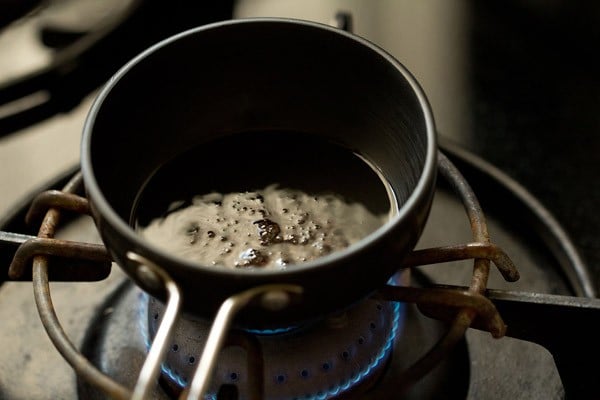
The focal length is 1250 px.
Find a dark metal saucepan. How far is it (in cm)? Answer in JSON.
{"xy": [243, 103], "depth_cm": 57.3}
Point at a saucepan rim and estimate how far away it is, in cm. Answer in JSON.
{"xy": [267, 272], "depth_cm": 43.8}
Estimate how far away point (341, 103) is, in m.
0.561
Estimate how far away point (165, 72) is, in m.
0.535
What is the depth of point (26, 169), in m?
0.644
